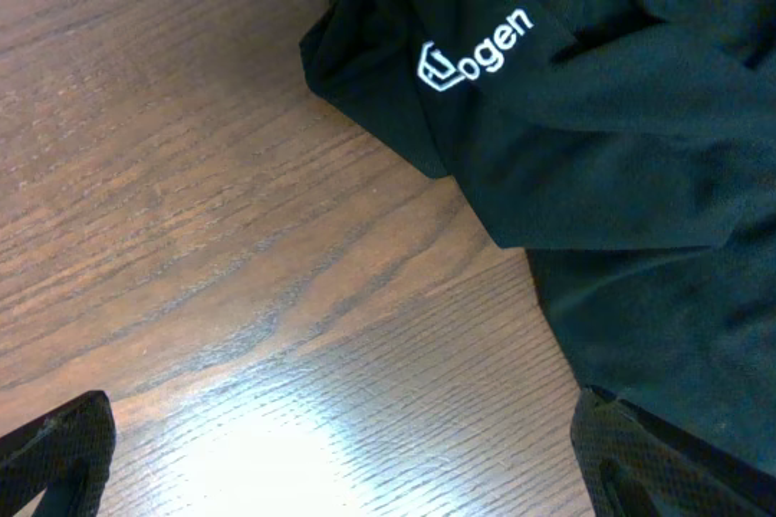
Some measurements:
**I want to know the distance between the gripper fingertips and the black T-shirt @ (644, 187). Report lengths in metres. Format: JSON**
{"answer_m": 0.190}

